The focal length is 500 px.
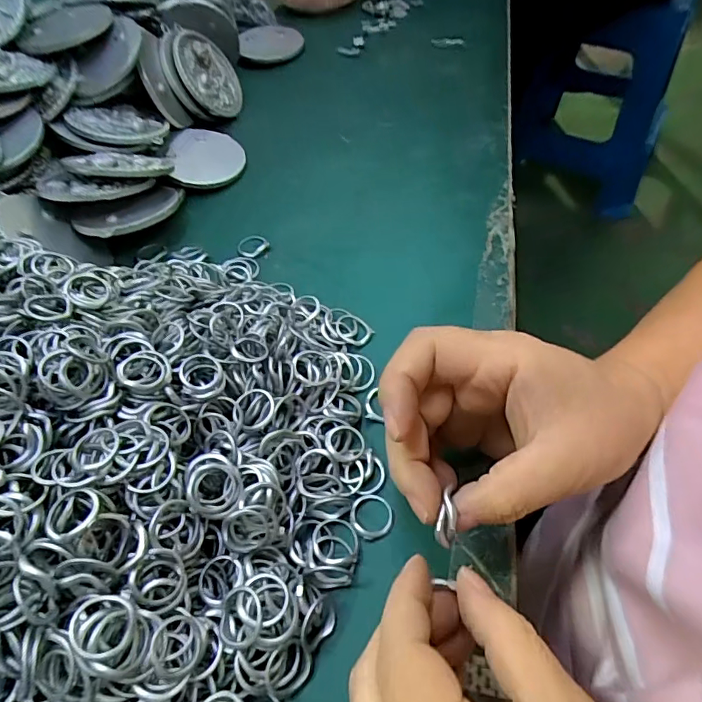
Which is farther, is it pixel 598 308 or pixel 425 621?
pixel 598 308

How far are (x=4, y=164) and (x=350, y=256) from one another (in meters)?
0.242

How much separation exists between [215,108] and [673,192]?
4.699 feet

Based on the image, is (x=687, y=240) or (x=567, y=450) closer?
(x=567, y=450)

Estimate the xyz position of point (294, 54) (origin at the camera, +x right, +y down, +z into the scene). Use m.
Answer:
(-0.060, -0.319, 0.543)

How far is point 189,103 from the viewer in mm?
437

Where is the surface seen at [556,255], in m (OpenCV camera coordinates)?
(0.531, -0.248, 1.305)

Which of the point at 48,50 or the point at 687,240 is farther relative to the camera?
the point at 687,240

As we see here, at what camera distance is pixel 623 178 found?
1.242m

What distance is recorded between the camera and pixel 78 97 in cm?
38.5

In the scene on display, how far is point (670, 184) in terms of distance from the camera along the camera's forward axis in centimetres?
142.4

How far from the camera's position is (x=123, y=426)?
220mm

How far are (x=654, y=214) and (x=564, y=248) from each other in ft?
1.090

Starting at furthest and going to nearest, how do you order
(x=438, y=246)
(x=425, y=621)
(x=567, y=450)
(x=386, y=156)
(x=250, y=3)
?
(x=250, y=3)
(x=386, y=156)
(x=438, y=246)
(x=567, y=450)
(x=425, y=621)

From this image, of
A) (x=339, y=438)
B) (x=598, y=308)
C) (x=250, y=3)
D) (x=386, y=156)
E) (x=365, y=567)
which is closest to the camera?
(x=365, y=567)

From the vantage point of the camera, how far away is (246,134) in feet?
1.456

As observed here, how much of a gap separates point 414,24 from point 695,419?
1.668 feet

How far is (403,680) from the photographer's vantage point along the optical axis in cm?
14.3

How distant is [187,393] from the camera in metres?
0.245

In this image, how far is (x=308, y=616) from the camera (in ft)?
0.674

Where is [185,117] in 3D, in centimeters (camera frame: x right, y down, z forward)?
(-14.3, -20.1, 43.5)

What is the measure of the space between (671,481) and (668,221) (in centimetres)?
150.9

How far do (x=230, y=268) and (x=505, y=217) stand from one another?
19.6cm
